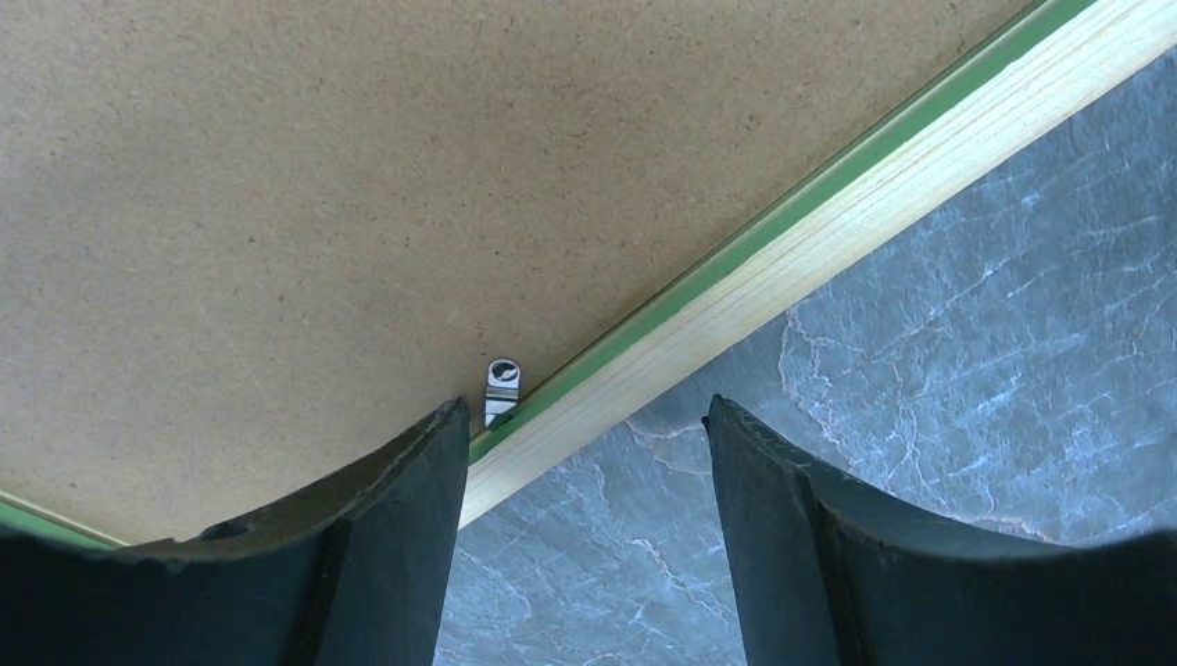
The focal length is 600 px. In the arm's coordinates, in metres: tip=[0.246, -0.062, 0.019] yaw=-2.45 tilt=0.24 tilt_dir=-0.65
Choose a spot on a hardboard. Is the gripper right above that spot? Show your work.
Hardboard: at (349, 197)
Going straight down, the gripper lands at: (590, 409)
Error right in the image ≈ -0.047 m
Error up in the image ≈ 0.055 m
Image right, in the arm's axes = (cos(yaw), sin(yaw)) = (cos(-2.45), sin(-2.45)) = (-0.770, -0.638)
Image up, in the arm's axes = (-sin(yaw), cos(yaw)) = (0.638, -0.770)
Move = error right * image right + error up * image up = -0.047 * (-0.770, -0.638) + 0.055 * (0.638, -0.770) = (0.071, -0.012) m
Goal = tip + move = (0.246, -0.062) + (0.071, -0.012) = (0.317, -0.074) m
Length of the move = sqrt(0.071^2 + (-0.012)^2) = 0.072 m
Lined up (within 0.02 m)? 0.072 >= 0.02, so no
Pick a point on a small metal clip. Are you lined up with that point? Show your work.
Small metal clip: at (504, 375)
Going straight down, the gripper lands at: (590, 409)
Error right in the image ≈ -0.020 m
Error up in the image ≈ 0.010 m
Image right, in the arm's axes = (cos(yaw), sin(yaw)) = (cos(-2.45), sin(-2.45)) = (-0.770, -0.638)
Image up, in the arm's axes = (-sin(yaw), cos(yaw)) = (0.638, -0.770)
Move = error right * image right + error up * image up = -0.020 * (-0.770, -0.638) + 0.010 * (0.638, -0.770) = (0.022, 0.005) m
Goal = tip + move = (0.246, -0.062) + (0.022, 0.005) = (0.268, -0.057) m
Length of the move = sqrt(0.022^2 + 0.005^2) = 0.023 m
Lined up (within 0.02 m)? 0.023 >= 0.02, so no
